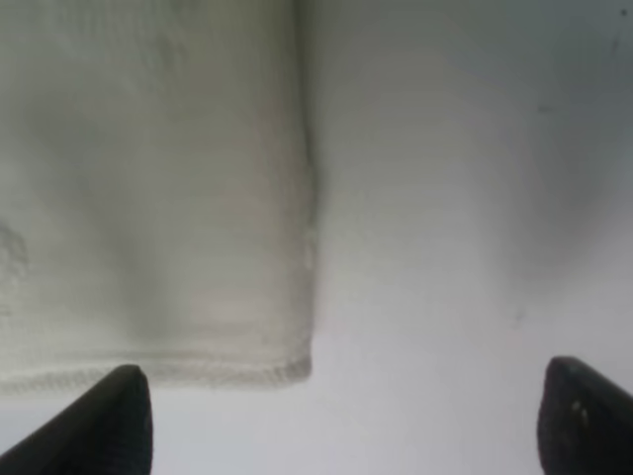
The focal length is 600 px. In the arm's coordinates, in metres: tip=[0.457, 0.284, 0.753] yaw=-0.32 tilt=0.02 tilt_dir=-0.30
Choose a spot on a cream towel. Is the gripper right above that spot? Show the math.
Cream towel: at (156, 190)
Spot straight below the gripper: (333, 317)
Error right in the image: about -0.040 m
Error up in the image: about 0.033 m
Image right, in the arm's axes = (cos(yaw), sin(yaw)) = (cos(-0.32), sin(-0.32)) = (0.949, -0.315)
Image up, in the arm's axes = (-sin(yaw), cos(yaw)) = (0.315, 0.949)
Move = error right * image right + error up * image up = -0.040 * (0.949, -0.315) + 0.033 * (0.315, 0.949) = (-0.028, 0.044) m
Target = tip + move = (0.457, 0.284) + (-0.028, 0.044) = (0.429, 0.328) m
Length of the move = sqrt((-0.028)^2 + 0.044^2) = 0.052 m
Lined up (within 0.02 m)? 0.052 >= 0.02, so no
